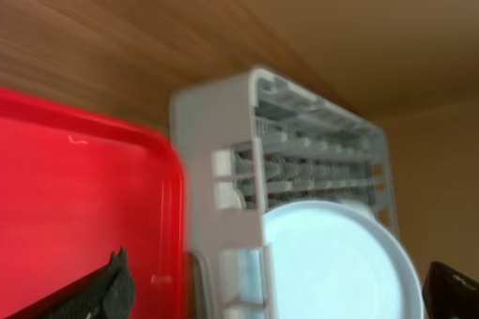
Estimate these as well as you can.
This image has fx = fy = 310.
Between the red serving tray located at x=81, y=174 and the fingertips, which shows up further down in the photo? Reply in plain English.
In the photo, the fingertips appear further down.
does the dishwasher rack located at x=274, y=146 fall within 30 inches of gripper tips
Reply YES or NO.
YES.
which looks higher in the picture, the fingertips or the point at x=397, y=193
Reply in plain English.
In the picture, the point at x=397, y=193 appears higher than the fingertips.
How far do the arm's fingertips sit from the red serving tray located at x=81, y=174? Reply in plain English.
Straight-line range from the fingertips to the red serving tray located at x=81, y=174: 8.5 inches.
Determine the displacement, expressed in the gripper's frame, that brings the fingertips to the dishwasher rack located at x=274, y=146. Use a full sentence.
Go 0.2 inches to the left, 3.0 inches down and 11.7 inches forward.
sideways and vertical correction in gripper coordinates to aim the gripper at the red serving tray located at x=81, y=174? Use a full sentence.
Move the gripper 6.2 inches to the left and 1.5 inches down.
